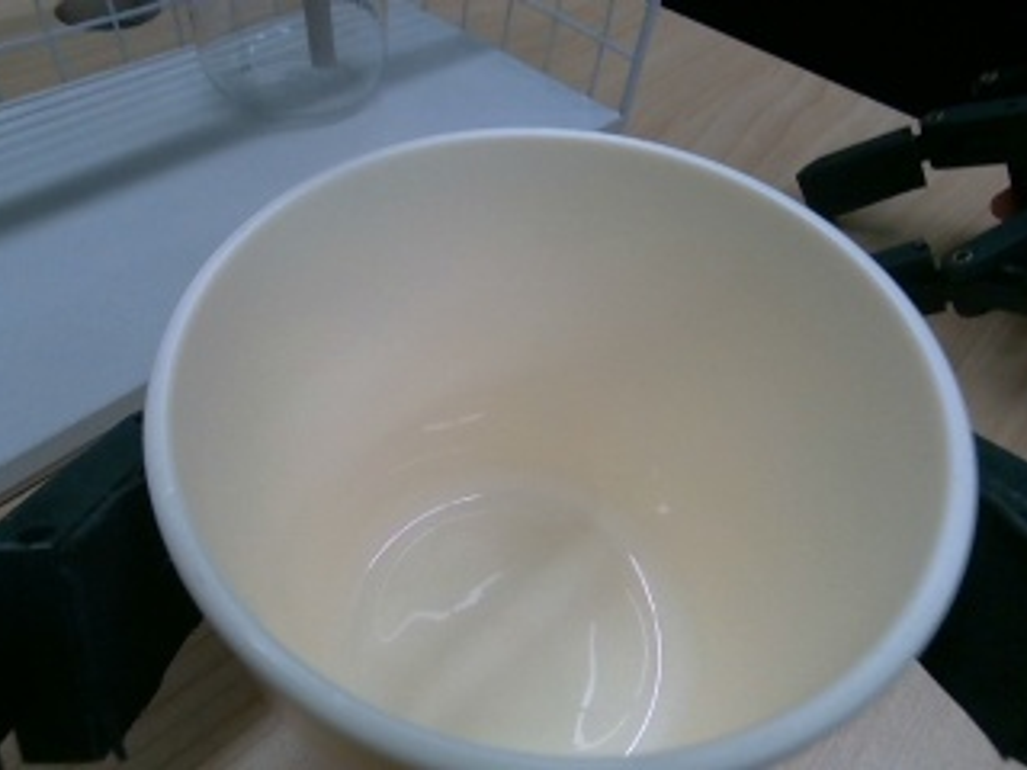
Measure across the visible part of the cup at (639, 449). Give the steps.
True size ≈ 8.1 cm
Edges: (146, 449), (970, 449)
Apparent size = 970 − 146 = 824 px
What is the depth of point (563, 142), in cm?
9.8
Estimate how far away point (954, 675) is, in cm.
7.4
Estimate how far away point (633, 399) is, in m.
0.124
